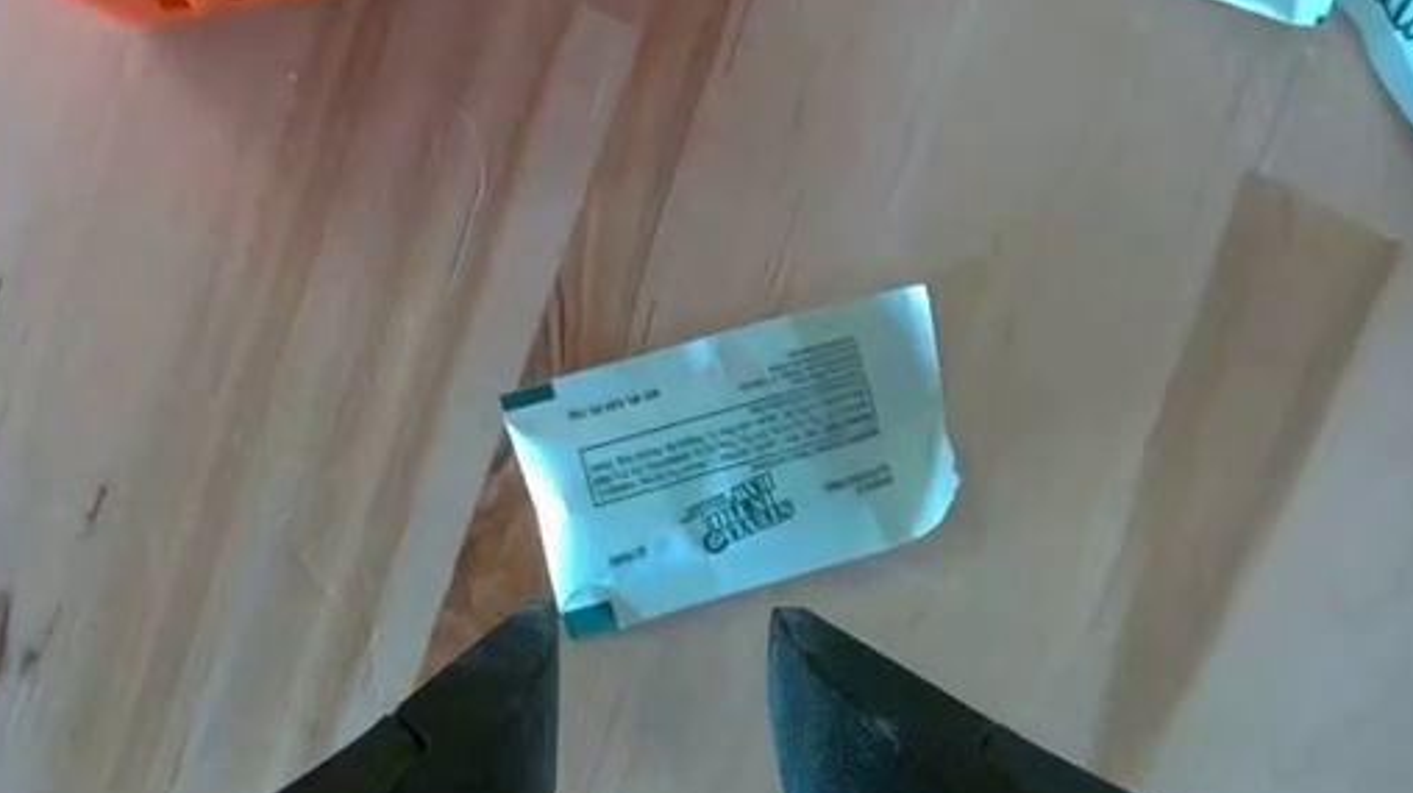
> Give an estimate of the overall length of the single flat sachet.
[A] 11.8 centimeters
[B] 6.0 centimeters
B
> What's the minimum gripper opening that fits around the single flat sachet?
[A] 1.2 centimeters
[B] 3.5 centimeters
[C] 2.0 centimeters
B
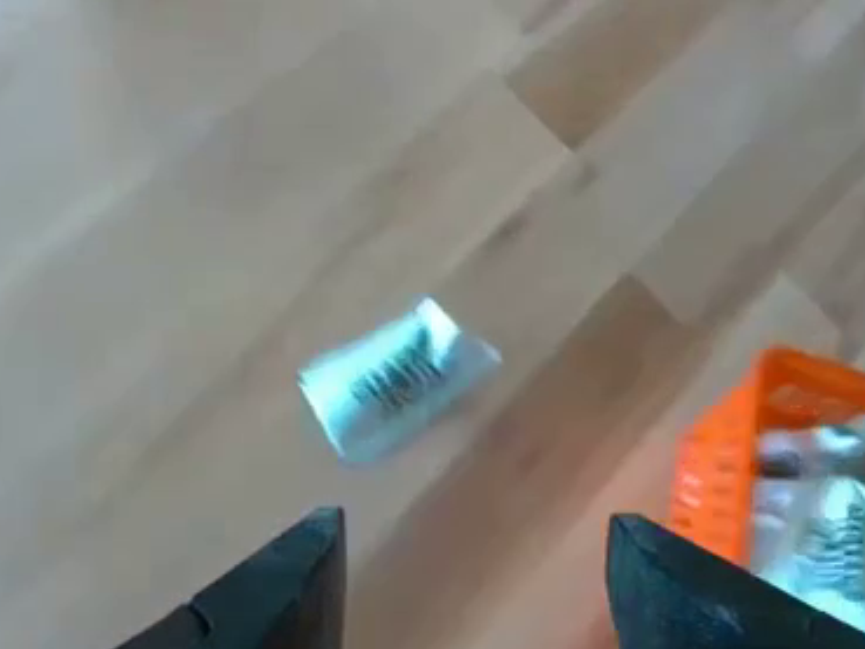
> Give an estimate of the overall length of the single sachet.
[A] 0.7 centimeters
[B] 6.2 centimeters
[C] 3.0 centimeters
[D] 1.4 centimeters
B
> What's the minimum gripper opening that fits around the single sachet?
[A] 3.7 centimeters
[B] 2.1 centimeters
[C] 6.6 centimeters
A
